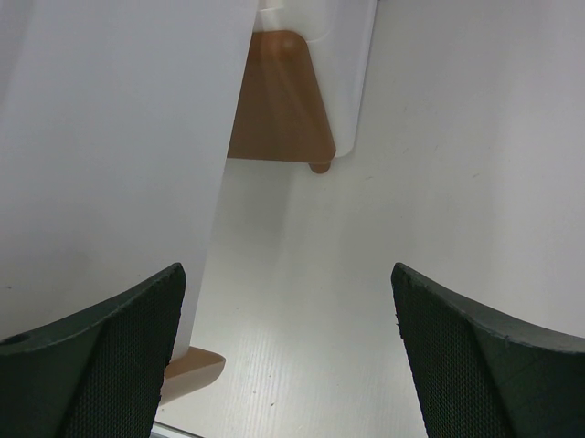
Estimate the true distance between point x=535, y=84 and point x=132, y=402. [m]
0.586 m
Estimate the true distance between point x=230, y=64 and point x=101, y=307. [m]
0.183 m
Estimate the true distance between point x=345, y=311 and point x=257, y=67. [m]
0.312 m
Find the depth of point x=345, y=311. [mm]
459 mm
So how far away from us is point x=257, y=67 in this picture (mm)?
285 mm
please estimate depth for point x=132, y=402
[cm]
10.0 cm
